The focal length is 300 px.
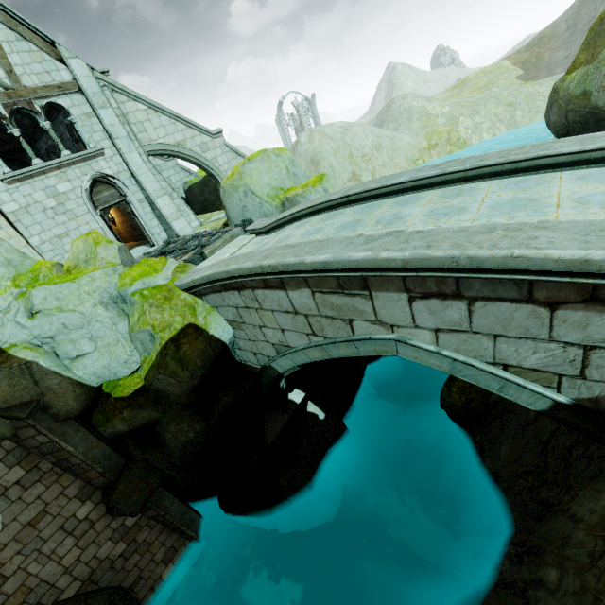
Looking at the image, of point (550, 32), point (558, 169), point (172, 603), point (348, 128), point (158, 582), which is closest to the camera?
point (558, 169)

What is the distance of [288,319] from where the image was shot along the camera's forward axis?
5809 mm

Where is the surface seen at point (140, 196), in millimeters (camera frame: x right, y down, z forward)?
(-6921, -4540, 12914)

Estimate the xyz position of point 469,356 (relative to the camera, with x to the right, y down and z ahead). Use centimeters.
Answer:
(219, 71, 397)

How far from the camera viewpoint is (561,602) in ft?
17.4

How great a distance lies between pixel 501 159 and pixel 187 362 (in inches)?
277

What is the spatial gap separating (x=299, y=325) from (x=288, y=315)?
28 centimetres

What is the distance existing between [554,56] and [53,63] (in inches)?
2537

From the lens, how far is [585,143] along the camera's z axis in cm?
447

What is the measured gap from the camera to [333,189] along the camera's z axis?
10.5 m

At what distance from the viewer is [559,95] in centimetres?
717

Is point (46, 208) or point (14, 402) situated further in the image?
point (46, 208)

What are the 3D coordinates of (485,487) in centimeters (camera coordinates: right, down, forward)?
(536, 542, 887)

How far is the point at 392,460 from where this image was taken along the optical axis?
11766mm

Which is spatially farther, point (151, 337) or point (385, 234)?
point (151, 337)

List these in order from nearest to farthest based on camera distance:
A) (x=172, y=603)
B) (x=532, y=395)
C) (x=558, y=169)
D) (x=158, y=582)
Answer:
(x=532, y=395), (x=558, y=169), (x=158, y=582), (x=172, y=603)

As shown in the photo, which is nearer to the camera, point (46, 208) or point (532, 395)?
point (532, 395)

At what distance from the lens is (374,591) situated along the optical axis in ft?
29.7

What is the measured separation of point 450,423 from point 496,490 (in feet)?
8.04

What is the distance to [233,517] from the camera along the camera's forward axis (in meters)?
10.5

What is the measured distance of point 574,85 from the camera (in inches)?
271

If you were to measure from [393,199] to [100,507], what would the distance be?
10894 mm

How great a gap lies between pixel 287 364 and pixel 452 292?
4243 millimetres
